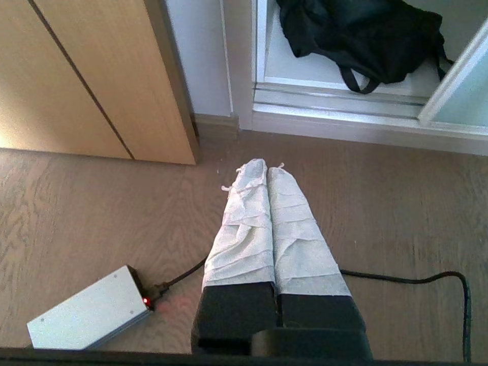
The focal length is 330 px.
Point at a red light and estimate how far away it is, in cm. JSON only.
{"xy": [146, 300], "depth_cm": 64.5}
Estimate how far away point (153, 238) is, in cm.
74.6
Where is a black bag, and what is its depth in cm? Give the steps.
Pixel: (359, 35)
Edge pixels: (290, 47), (443, 47)
Size in the image = 443 - 290 = 153 px
True size ≈ 38.4 cm
Depth = focal length * true size / size in the image = 330 * 38.4 / 153 = 82.8 cm
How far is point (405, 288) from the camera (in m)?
0.675
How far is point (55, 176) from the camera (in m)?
0.826
